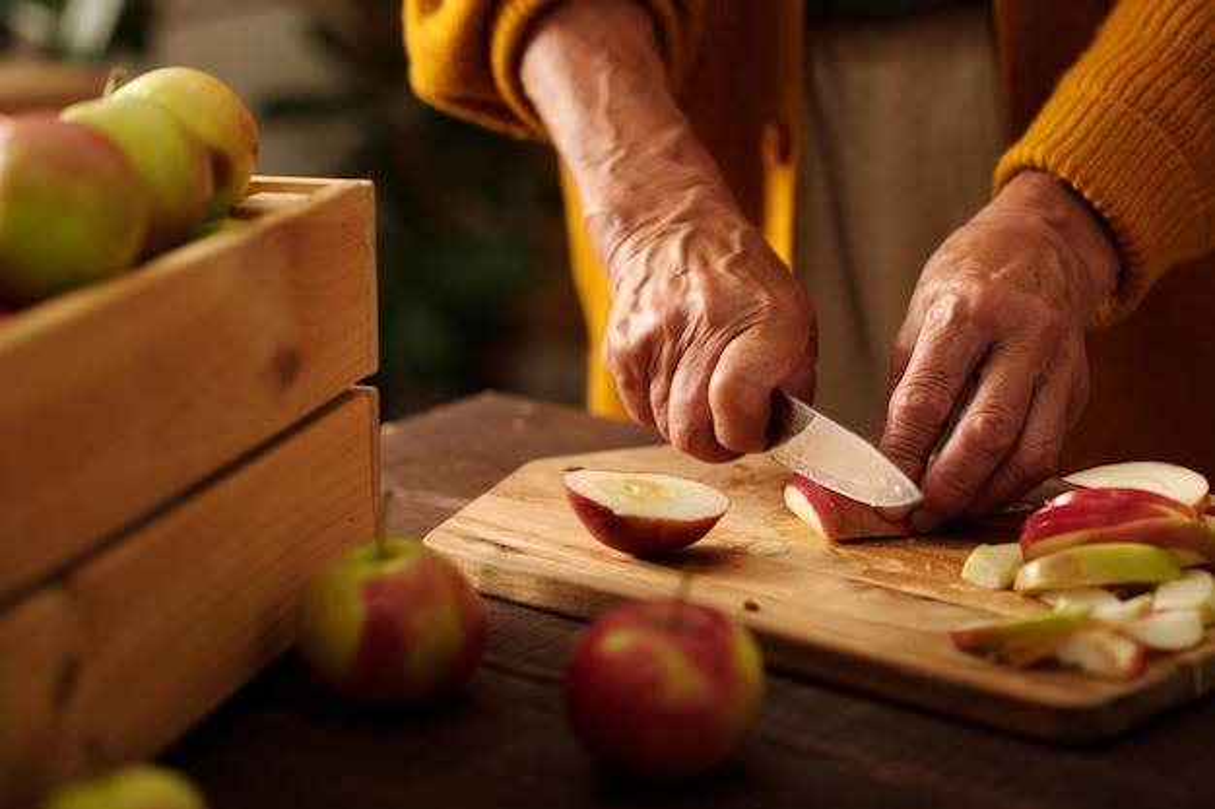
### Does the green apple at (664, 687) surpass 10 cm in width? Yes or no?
No.

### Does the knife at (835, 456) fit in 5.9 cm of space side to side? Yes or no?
Yes.

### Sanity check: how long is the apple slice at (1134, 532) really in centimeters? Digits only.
7.7

